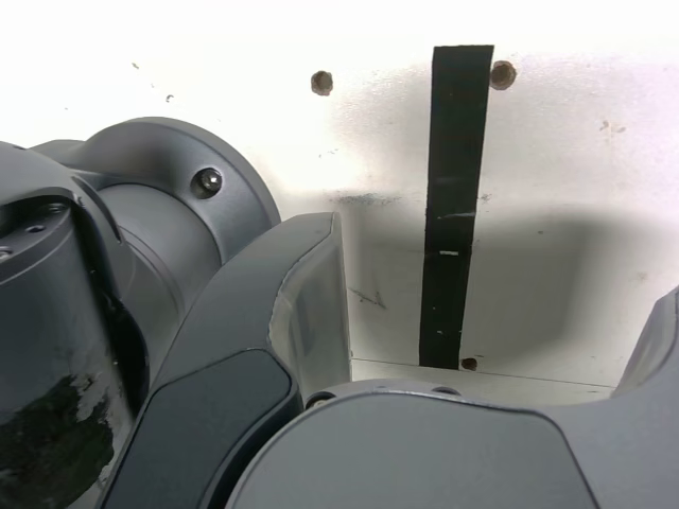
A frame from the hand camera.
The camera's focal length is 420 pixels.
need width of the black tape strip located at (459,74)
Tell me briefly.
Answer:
It's about 19 mm across.
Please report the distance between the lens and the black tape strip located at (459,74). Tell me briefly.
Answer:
I'd estimate 144 mm.
